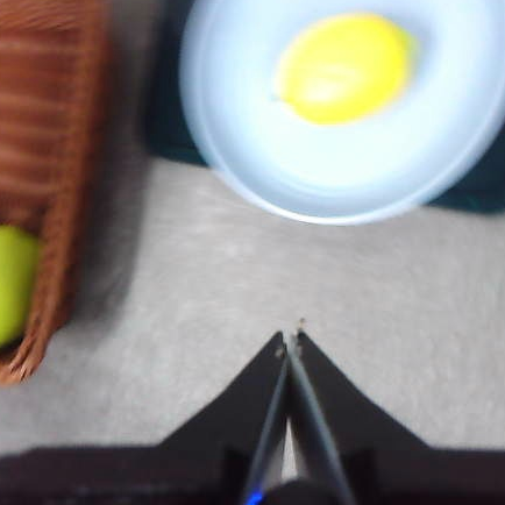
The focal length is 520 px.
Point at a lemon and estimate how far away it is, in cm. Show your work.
Position in the image: (348, 64)
Edge pixels: (301, 115), (389, 21)
Apparent span = sqrt((389 - 301)^2 + (115 - 21)^2) = 129 px
Actual span: about 6.8 cm
Distance = focal length * actual span / apparent span = 520 * 6.8 / 129 = 27.4 cm
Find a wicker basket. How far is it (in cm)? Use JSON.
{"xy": [9, 56], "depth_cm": 41.4}
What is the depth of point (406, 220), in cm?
32.7
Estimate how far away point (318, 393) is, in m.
0.096
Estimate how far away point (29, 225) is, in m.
0.392
